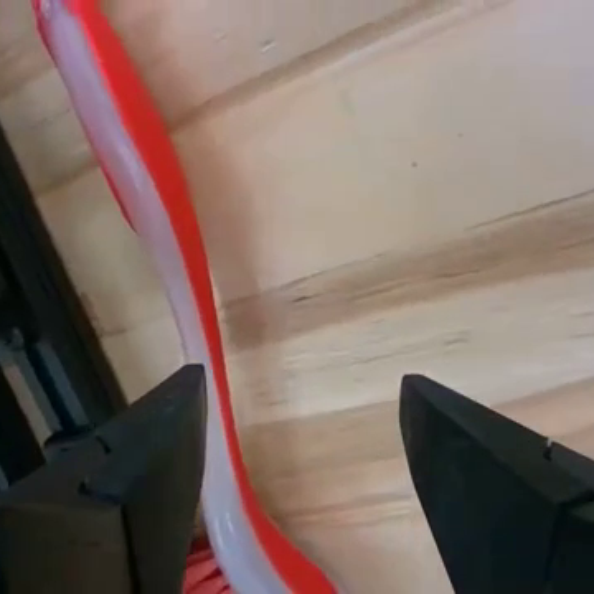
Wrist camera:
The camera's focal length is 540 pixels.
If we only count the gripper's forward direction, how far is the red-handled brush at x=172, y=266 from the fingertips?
roughly 7.5 centimetres
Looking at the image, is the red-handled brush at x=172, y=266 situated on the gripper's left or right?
left
